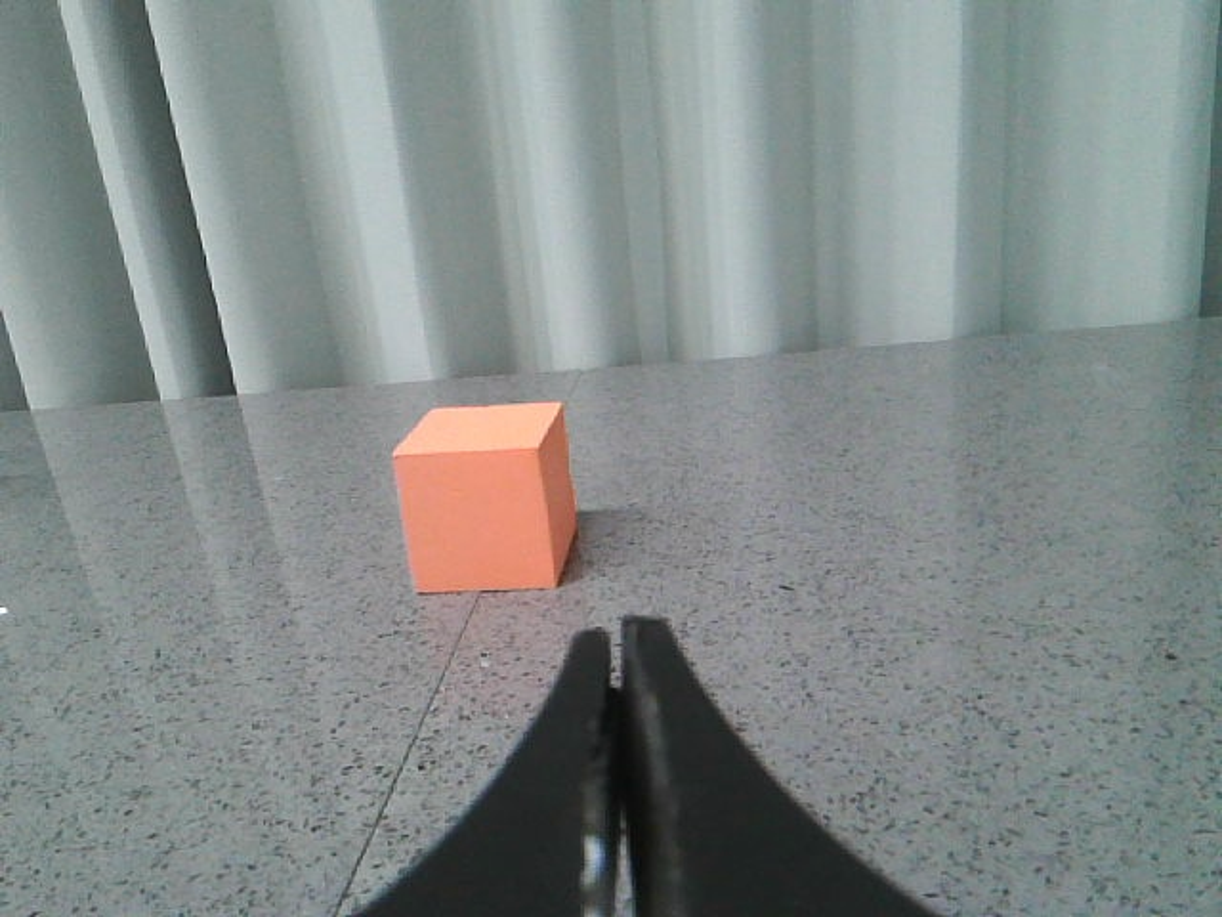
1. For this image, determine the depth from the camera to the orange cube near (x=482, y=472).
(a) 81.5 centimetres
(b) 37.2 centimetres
(b) 37.2 centimetres
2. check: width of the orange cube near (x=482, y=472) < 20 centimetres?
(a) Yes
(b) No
(a) Yes
